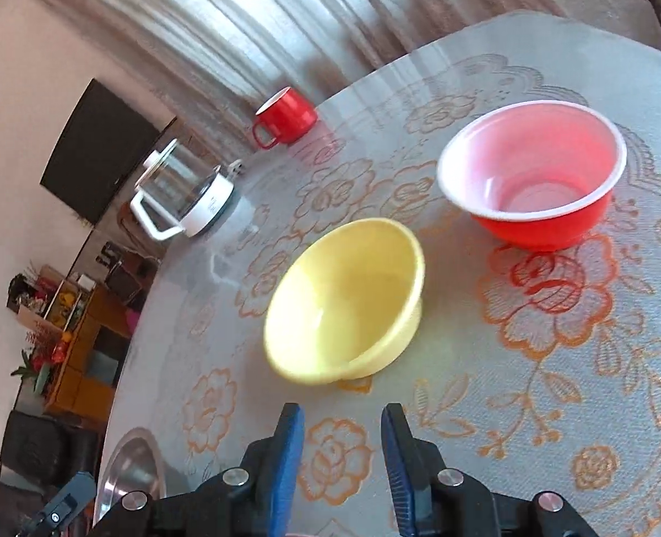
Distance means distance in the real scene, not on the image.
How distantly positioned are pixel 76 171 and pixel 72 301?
1407 millimetres

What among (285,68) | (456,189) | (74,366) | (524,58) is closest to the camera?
(456,189)

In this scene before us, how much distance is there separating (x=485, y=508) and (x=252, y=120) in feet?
6.271

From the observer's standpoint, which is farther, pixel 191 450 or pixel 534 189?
pixel 191 450

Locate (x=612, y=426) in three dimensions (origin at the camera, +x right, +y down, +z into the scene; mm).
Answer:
(126, 64, 99)

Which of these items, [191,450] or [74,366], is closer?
[191,450]

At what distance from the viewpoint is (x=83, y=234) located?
2.208m

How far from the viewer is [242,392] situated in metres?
0.270

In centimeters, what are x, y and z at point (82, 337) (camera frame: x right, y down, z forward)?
(-209.7, 48.6, 225.8)

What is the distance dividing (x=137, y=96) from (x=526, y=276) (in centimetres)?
210.5

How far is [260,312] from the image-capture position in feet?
1.070

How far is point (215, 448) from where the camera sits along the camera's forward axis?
0.825ft

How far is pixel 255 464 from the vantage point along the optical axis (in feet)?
0.261

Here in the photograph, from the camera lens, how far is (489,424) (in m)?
0.139

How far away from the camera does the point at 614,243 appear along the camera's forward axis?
0.481 feet

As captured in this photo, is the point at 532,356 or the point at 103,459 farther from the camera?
the point at 103,459

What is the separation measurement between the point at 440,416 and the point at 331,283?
12.9 cm

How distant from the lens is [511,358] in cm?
15.3

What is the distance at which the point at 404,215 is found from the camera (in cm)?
27.7

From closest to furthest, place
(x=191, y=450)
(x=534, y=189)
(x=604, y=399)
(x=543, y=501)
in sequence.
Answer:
1. (x=543, y=501)
2. (x=604, y=399)
3. (x=534, y=189)
4. (x=191, y=450)

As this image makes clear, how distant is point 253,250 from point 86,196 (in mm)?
2314

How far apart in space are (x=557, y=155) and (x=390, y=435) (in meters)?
0.205

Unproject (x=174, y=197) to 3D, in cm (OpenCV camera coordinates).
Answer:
(-28.7, -14.0, 57.6)
